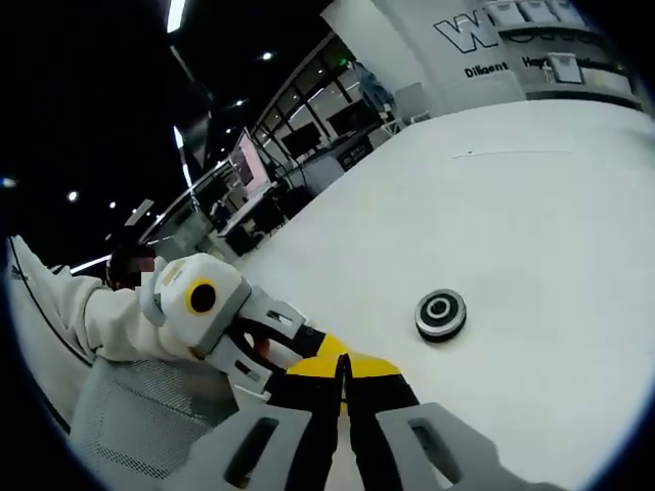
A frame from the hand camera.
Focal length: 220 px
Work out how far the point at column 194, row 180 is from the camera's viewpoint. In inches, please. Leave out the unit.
172.4

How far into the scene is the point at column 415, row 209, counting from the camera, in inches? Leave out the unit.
12.5

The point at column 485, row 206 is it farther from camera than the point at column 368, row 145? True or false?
false

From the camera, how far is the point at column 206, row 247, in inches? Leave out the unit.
190.3

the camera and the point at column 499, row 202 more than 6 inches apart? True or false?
true

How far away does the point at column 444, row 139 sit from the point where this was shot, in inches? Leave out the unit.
19.8

